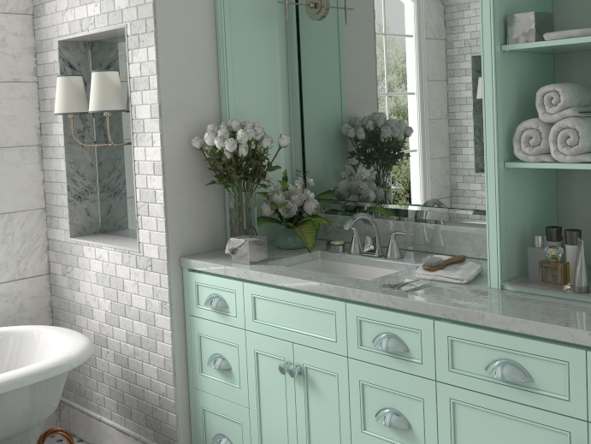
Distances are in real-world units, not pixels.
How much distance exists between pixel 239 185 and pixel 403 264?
32.8 inches

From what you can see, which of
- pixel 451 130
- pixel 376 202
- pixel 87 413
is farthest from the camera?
pixel 87 413

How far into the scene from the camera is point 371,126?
361cm

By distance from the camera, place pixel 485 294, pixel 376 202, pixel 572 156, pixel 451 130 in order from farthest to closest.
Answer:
pixel 376 202 > pixel 451 130 > pixel 485 294 > pixel 572 156

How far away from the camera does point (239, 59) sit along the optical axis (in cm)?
373

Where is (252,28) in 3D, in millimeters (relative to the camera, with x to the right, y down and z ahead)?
(-217, -976, 3766)

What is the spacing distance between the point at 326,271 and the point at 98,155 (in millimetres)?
1542

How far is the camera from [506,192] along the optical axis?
8.92 feet

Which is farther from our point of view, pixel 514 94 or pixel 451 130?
pixel 451 130

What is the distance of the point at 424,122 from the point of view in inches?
133

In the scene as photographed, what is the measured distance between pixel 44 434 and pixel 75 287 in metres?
1.21

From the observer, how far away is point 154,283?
12.1 ft

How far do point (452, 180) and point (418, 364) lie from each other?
38.3 inches

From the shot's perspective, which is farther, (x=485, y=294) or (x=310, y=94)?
(x=310, y=94)

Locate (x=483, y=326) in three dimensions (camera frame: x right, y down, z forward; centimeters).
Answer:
(62, 34, 252)

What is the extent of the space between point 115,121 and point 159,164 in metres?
0.73

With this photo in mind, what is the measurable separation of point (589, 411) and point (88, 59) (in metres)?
3.19

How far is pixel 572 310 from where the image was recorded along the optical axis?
7.92 feet

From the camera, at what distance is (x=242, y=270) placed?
3.31m

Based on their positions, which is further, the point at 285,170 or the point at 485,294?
the point at 285,170

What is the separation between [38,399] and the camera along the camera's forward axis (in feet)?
11.2

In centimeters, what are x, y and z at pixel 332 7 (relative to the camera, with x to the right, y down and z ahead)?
(18, -107, 369)

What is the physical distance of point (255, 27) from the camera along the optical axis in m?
3.78
